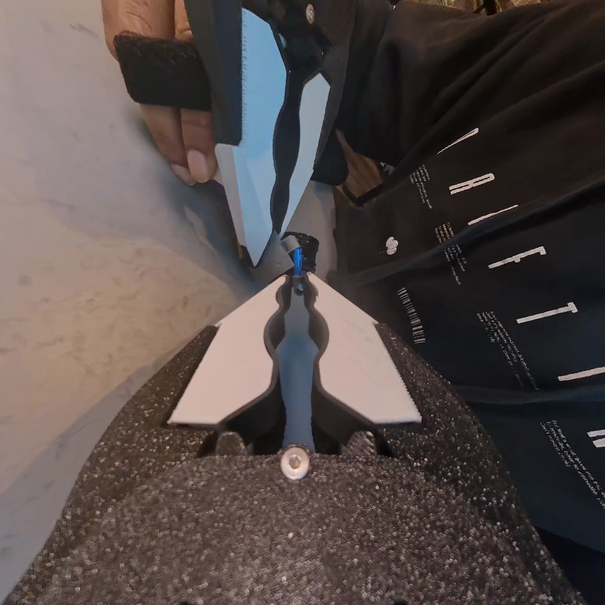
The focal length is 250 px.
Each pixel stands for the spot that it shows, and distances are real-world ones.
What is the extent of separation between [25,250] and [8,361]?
0.130 feet

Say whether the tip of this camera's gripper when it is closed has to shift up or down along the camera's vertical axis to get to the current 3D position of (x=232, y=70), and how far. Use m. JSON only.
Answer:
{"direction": "up", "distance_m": 0.068}

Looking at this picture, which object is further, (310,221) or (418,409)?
(310,221)

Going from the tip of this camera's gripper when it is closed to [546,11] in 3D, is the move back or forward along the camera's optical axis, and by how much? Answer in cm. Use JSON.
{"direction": "forward", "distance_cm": 7.2}

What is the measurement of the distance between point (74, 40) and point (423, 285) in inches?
10.39

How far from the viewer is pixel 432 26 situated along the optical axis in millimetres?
262

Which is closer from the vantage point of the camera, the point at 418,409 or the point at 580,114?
the point at 418,409

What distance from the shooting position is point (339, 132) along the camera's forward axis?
371mm

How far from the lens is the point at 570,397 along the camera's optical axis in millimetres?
170

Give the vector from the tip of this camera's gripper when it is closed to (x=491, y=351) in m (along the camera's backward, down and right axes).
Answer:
(-0.038, 0.051, 0.142)

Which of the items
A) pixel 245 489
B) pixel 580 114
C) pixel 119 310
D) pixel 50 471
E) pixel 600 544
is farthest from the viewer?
pixel 580 114

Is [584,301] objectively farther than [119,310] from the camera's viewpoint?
Yes

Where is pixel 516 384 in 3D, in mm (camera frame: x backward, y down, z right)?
(-183, 59, 155)

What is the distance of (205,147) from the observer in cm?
12.2

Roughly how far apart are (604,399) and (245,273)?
24.7 centimetres

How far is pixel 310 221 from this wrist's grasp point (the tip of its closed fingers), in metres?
0.138

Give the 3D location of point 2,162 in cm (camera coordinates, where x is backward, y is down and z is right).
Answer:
(-9.3, -5.1, -11.0)

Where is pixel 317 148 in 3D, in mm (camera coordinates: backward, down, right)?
(-145, -88, 8)

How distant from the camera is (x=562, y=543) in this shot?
7.35 inches

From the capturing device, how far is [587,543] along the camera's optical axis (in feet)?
0.555

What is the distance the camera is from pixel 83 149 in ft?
0.381

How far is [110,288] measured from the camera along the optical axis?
4.29 inches

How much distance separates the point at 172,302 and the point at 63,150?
78 mm

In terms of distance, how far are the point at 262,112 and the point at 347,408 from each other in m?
0.118

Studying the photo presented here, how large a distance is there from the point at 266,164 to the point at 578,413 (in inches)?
9.79

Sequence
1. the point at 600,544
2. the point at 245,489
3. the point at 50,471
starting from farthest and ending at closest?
1. the point at 600,544
2. the point at 50,471
3. the point at 245,489

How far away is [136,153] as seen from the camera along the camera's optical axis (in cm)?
13.6
